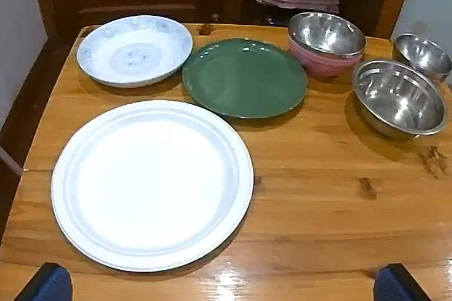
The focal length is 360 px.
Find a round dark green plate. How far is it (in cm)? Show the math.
Position in the image: (233, 77)
Opposite edges: (182, 74), (306, 82)
Size in the image = sqrt((306 - 182)^2 + (82 - 74)^2) = 124 px
Actual size ≈ 17.8 cm
Depth = focal length * actual size / size in the image = 360 * 17.8 / 124 = 51.7 cm
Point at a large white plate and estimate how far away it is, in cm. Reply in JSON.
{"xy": [154, 181], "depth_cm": 41.6}
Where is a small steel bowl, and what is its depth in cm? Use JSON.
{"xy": [413, 50], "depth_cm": 54.3}
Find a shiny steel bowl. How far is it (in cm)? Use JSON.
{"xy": [399, 103], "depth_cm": 49.9}
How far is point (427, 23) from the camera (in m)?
0.868
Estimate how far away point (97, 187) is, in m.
0.407
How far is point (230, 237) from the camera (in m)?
0.379
